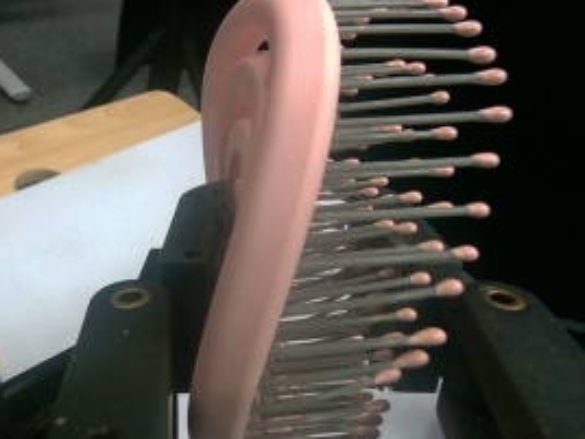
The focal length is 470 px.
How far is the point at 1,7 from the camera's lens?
5.580 feet

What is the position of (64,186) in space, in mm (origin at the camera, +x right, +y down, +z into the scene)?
(-214, -31, 422)

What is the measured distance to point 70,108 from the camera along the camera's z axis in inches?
57.10

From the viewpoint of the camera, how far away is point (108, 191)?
43.8 centimetres

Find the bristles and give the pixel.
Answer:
(391, 217)

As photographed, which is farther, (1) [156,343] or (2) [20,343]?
(2) [20,343]

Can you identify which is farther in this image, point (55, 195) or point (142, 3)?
point (142, 3)

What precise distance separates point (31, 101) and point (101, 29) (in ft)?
2.028

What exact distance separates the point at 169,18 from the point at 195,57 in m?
0.143

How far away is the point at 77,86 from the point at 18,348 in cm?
145.3

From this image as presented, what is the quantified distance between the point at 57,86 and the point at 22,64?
154 mm

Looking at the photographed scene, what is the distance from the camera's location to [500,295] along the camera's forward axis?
0.079 metres

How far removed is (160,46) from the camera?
1.436 metres

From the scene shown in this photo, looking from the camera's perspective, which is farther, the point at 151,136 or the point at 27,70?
the point at 27,70

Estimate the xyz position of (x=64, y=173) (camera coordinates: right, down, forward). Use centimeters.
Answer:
(-23.3, -4.7, 45.9)

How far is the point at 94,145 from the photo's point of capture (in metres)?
0.504

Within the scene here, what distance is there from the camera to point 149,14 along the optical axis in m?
1.392

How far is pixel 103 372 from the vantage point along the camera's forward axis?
0.184ft
